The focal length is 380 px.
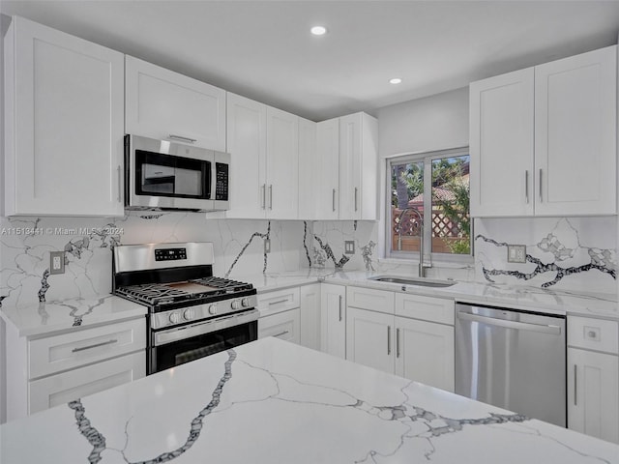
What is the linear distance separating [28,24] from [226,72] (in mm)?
1157

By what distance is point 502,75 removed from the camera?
7.85 feet

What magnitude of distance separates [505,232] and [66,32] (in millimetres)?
3026

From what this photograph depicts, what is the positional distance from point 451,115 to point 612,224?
1.34 metres

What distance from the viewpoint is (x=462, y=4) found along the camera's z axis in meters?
1.82

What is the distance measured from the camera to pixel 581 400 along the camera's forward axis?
1.93 m

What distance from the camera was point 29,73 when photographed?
1.76 m

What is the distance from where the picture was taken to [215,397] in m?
0.85

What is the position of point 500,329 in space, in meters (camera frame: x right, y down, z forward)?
(1.11, 0.56, 2.18)

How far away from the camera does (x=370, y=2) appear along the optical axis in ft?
5.93

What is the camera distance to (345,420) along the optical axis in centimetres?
76

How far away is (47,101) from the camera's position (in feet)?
5.96

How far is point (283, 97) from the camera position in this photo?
312 cm

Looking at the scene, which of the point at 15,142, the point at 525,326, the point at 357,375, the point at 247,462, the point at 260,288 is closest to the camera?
the point at 247,462

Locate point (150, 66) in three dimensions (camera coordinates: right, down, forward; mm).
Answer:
(-934, -974, 2209)

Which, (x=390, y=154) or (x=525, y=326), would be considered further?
(x=390, y=154)

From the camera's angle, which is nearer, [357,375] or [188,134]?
[357,375]

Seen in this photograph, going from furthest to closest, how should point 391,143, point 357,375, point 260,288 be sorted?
point 391,143 > point 260,288 > point 357,375

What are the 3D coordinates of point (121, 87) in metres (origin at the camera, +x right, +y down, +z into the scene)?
(-1.04, -0.80, 2.08)

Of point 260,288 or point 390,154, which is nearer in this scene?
point 260,288

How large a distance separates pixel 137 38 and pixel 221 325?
68.3 inches

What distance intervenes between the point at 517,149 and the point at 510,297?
92 cm

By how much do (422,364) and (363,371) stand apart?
169cm
